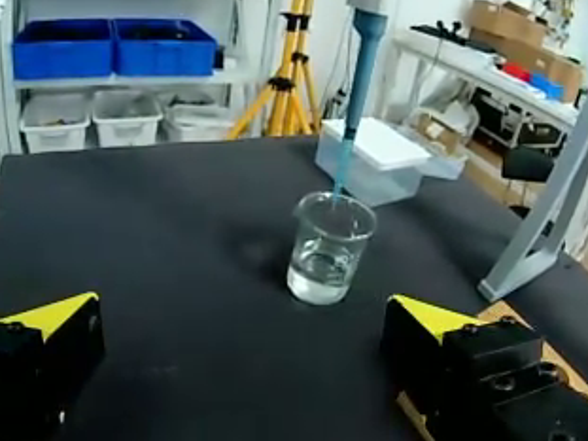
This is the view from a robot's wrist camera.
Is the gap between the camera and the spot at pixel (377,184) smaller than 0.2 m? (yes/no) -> No.
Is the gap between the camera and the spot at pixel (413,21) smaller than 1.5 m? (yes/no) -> No.
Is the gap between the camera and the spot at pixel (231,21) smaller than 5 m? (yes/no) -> Yes.
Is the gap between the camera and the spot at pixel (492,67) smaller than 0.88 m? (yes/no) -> No.
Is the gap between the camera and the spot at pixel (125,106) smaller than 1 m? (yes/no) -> No.
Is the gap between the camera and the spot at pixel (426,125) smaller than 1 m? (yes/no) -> No.
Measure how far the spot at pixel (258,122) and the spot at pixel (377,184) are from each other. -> Approximately 1.53 m.
